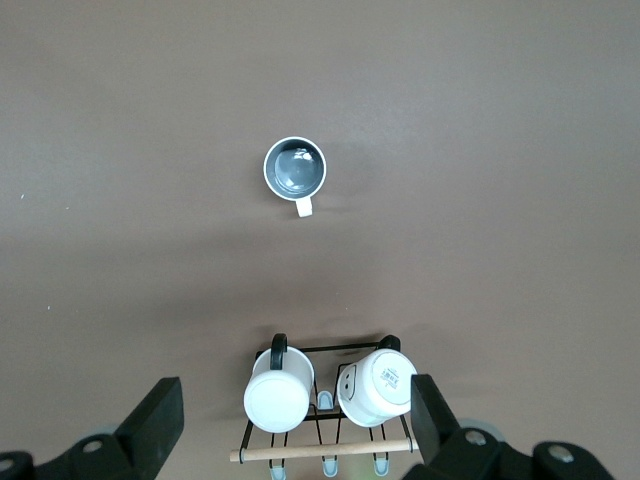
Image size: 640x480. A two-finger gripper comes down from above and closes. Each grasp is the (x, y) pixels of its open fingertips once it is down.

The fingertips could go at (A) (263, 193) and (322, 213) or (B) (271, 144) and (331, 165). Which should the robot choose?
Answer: B

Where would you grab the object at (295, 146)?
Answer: [[273, 196], [290, 133]]

